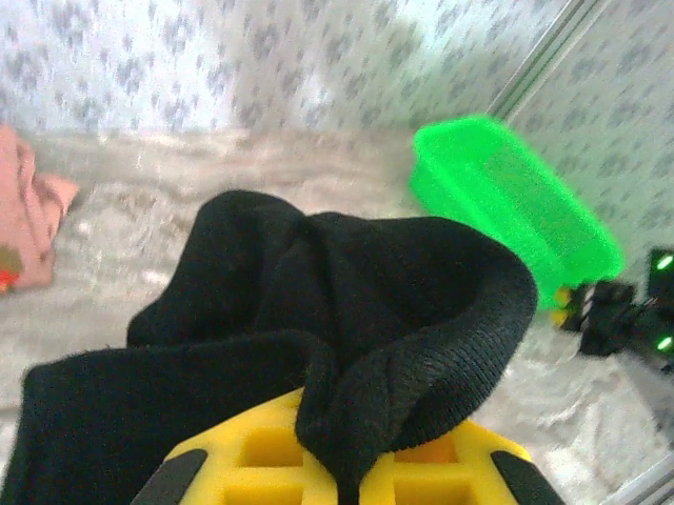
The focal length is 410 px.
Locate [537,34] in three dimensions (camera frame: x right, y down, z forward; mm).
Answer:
(361, -404, 754)

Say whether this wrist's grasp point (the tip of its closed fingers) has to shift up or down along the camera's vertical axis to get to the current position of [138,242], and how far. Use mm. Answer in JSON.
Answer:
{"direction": "up", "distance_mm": 49}

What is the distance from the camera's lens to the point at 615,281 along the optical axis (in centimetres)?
52.2

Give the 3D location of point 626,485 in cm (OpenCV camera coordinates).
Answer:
(39.9, 32.7, 57.5)

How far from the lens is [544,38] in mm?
764

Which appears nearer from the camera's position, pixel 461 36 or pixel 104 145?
pixel 104 145

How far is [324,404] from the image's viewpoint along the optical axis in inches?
3.10

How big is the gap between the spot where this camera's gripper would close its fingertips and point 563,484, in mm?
604

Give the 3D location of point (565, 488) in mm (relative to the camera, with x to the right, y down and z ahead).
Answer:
(295, 312, 541)

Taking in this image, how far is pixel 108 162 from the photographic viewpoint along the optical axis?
578 millimetres

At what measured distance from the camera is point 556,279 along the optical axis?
749 mm

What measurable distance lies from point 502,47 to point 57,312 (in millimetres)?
814

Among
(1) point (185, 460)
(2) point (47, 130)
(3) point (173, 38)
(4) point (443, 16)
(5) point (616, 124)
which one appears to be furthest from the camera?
(5) point (616, 124)

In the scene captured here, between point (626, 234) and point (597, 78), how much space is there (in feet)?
0.920

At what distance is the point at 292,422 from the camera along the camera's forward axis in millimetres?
72

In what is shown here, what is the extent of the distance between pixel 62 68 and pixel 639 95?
85.3cm

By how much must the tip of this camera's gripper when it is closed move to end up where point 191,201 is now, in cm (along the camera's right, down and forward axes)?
(-21.7, -10.9, 49.5)

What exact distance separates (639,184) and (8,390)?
91.5cm

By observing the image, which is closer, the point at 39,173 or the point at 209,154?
the point at 39,173

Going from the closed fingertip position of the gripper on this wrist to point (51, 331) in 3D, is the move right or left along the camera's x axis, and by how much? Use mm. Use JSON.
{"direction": "left", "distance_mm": 316}

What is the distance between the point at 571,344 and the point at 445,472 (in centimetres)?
73.7

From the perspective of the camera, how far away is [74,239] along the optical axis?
50.3 cm

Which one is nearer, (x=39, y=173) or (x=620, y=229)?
(x=39, y=173)

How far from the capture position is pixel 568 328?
0.543 m

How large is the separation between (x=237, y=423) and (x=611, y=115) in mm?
851

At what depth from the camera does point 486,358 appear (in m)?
0.069

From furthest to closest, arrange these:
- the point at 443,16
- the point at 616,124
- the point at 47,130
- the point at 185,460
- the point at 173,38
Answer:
the point at 616,124, the point at 443,16, the point at 47,130, the point at 173,38, the point at 185,460
